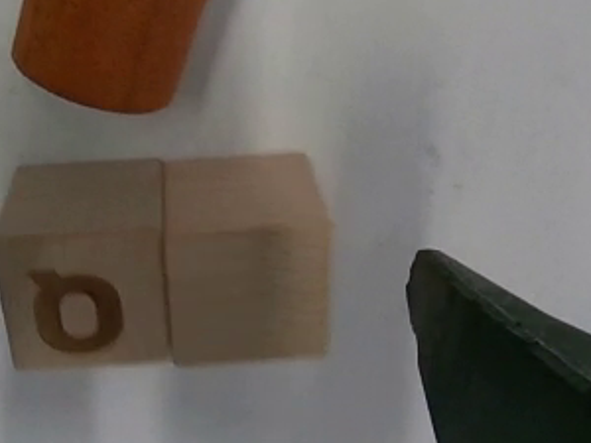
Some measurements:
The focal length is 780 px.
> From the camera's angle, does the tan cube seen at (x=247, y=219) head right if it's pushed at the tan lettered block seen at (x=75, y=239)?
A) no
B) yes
A
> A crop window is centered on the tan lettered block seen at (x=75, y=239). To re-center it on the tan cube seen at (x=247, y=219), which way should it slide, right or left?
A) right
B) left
A
